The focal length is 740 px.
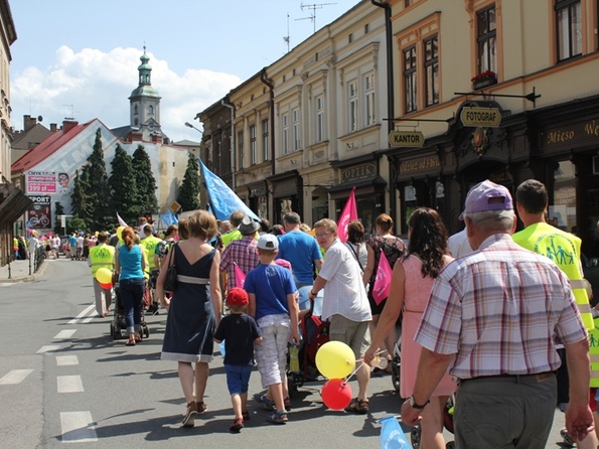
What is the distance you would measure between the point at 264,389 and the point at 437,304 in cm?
541

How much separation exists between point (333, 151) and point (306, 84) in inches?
149

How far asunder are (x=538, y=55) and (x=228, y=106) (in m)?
25.6

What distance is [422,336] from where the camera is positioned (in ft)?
10.4

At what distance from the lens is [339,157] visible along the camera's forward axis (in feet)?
83.3

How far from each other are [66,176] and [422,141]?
66775mm

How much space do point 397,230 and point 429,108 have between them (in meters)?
3.71

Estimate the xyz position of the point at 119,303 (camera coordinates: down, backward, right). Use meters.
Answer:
(1.27, -11.95, -2.90)

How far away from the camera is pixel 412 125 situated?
2022 cm

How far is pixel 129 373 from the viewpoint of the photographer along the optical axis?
361 inches

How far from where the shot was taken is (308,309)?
313 inches

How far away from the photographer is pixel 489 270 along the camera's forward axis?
120 inches

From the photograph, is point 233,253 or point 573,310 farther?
point 233,253

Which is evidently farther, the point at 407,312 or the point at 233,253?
the point at 233,253

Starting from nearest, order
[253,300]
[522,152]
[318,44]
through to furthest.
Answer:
[253,300], [522,152], [318,44]

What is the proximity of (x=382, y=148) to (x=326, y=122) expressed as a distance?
15.9 ft

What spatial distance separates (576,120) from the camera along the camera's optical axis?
13.8m

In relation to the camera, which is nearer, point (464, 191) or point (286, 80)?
point (464, 191)

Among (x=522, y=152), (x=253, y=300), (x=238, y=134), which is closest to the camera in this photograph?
(x=253, y=300)

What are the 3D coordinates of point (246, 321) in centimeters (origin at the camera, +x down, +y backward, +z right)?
(88, -670, -48)

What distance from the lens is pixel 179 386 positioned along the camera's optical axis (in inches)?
332

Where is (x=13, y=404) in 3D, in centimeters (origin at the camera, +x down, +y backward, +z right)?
(182, -754, -290)

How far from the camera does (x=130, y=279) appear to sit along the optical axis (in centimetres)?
1150
